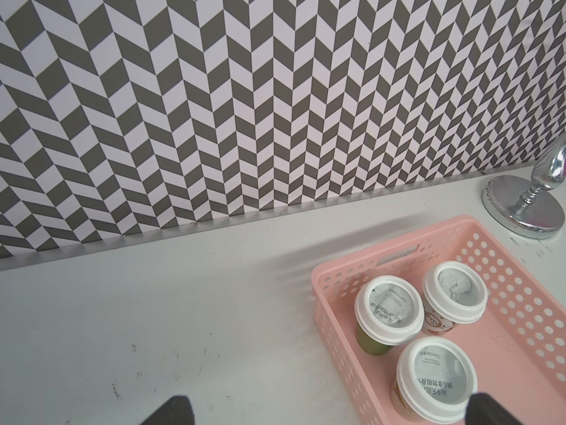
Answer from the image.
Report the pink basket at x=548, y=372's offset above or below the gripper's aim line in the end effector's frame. You'd move 209 mm down.
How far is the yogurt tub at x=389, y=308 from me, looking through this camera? 311 mm or so.
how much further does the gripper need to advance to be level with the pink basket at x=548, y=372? Still 181 mm.
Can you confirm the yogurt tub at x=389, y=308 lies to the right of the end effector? yes
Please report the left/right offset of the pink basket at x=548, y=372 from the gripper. About 288 mm right.
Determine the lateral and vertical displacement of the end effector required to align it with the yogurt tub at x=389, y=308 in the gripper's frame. You'd move 82 mm right and 117 mm down.
